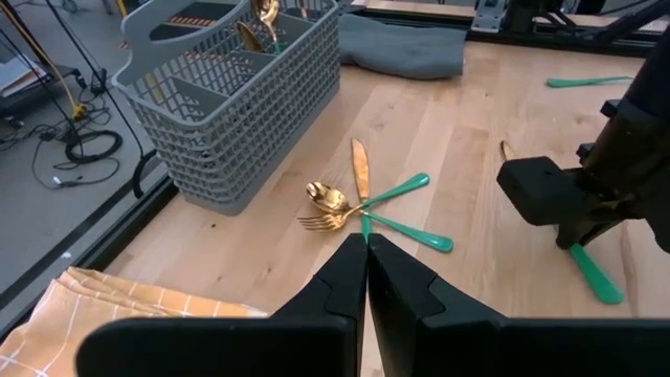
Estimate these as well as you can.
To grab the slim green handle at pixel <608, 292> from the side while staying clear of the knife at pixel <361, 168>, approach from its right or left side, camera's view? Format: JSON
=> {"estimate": "right"}
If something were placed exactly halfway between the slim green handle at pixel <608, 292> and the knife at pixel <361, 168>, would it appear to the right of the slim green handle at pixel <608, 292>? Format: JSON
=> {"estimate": "no"}
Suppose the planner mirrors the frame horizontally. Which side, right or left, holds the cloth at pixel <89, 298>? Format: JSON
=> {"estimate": "right"}
